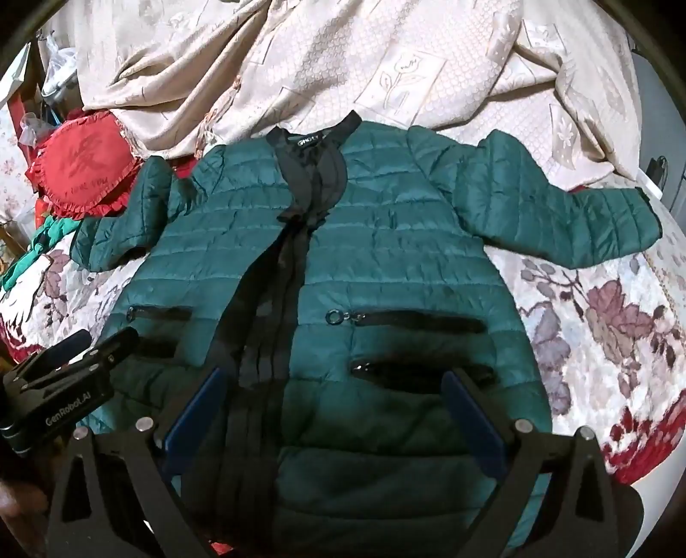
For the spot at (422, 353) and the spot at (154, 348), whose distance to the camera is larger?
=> The spot at (154, 348)
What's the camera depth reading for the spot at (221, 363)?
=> 18.7 cm
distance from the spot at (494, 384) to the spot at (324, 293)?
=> 15.6 cm
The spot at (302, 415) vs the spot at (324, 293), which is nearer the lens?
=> The spot at (302, 415)
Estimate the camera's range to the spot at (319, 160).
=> 36.2 cm
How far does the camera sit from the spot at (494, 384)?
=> 15.7 cm
